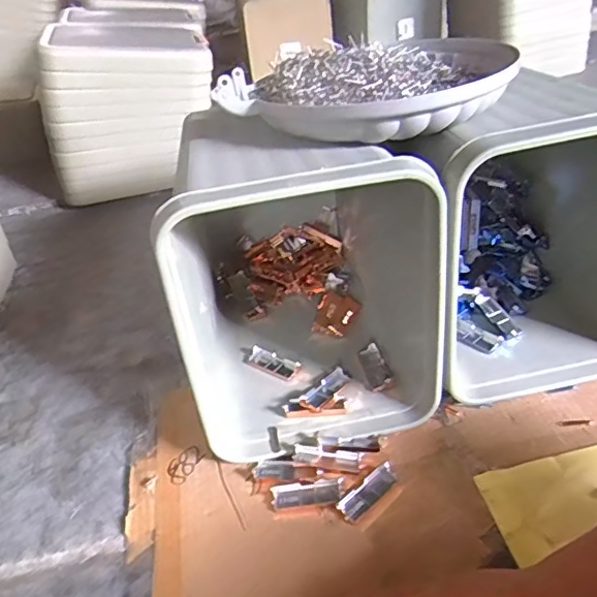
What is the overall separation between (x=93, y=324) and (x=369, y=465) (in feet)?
1.290

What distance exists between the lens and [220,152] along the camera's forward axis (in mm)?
504

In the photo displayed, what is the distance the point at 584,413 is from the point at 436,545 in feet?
0.642

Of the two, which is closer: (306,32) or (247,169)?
(247,169)

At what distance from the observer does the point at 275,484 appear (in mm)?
503

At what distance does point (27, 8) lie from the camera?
1180 mm

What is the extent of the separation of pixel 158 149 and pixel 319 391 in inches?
17.68

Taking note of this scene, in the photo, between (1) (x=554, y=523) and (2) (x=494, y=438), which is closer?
(1) (x=554, y=523)

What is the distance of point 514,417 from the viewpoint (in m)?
0.540

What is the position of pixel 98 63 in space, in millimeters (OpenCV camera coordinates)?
(-295, -346, 853)

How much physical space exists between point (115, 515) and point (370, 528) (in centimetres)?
21.9

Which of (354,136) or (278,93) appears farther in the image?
(278,93)

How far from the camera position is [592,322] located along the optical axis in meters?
0.646

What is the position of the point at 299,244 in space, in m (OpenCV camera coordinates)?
(0.001, -0.070, 0.750)

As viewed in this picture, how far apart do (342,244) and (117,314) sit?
29.7 centimetres

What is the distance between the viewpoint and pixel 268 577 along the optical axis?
17.31 inches

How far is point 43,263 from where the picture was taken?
0.850m

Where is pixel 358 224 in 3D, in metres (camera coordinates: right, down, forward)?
(0.068, -0.083, 0.649)

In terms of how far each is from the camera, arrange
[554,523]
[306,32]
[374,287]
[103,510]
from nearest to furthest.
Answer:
[554,523] → [103,510] → [374,287] → [306,32]

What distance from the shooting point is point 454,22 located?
1335 millimetres

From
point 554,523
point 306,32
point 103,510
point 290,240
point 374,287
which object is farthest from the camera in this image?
point 306,32

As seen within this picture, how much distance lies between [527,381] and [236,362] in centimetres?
29.6

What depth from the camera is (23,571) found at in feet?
1.541
